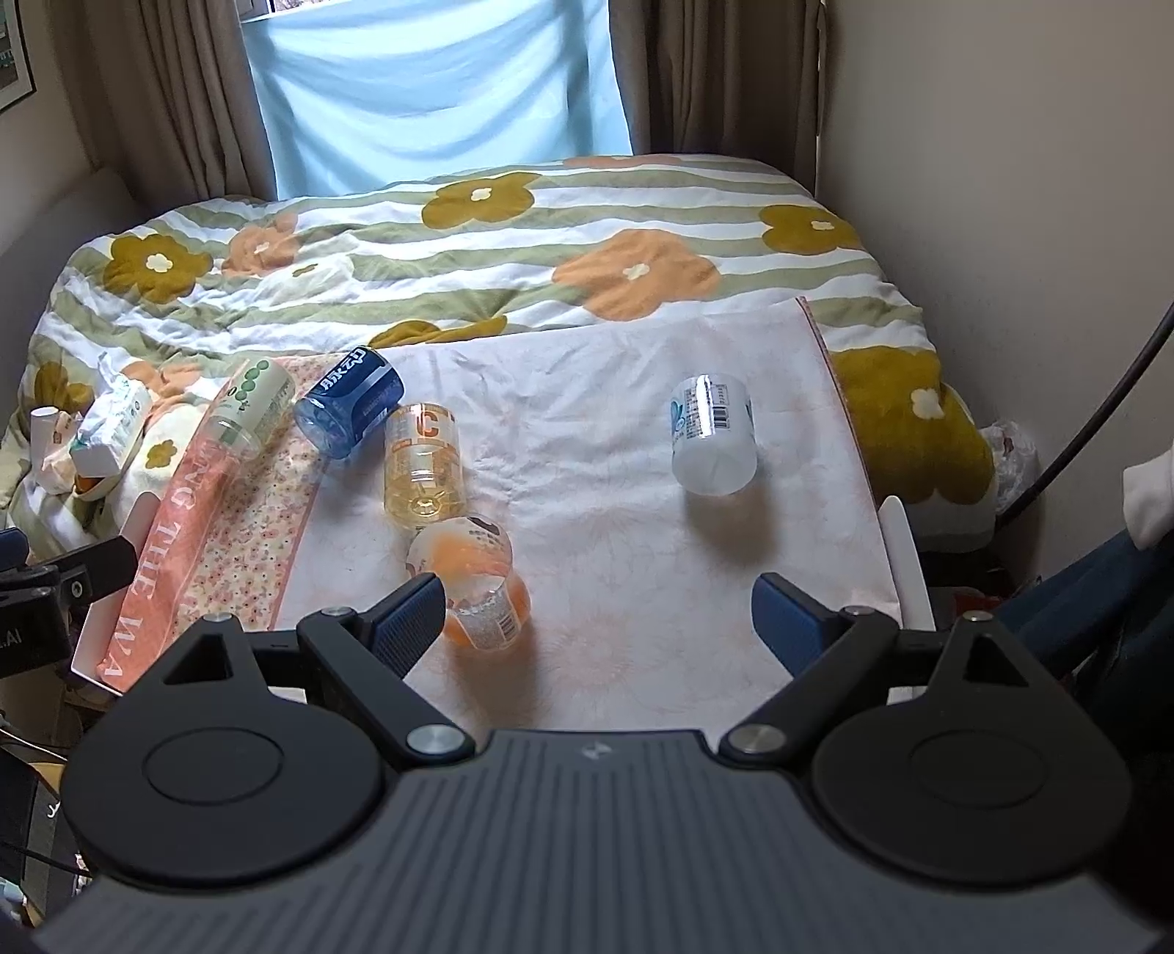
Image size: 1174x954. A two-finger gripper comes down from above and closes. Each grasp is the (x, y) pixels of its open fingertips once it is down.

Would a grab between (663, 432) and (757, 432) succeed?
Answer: Yes

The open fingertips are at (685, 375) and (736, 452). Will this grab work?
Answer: No

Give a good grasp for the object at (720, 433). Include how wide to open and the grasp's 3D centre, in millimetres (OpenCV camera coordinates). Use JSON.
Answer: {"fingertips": [[657, 435], [763, 437]], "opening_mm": 79, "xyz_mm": [85, -10, 394]}

